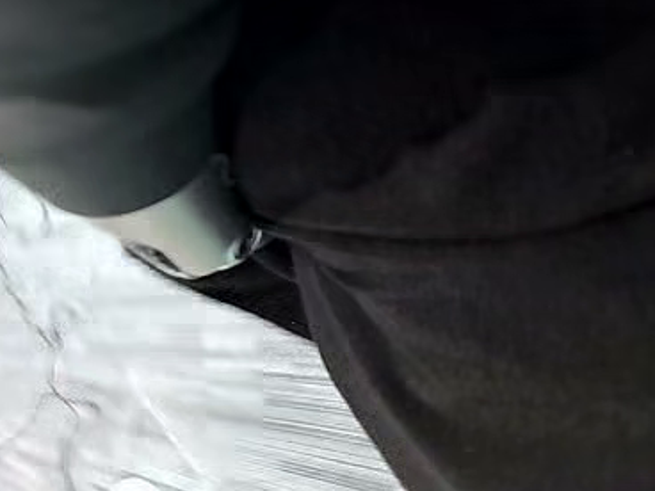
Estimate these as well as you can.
Distance from the surface at x=257, y=196 to the surface at x=18, y=144?
Answer:
0.032 m
Judging from the image, how far is the surface at x=287, y=488 from the surface at x=73, y=459?
Answer:
0.719 m
Camera-to-surface at x=100, y=136 range?
Answer:
0.069 m
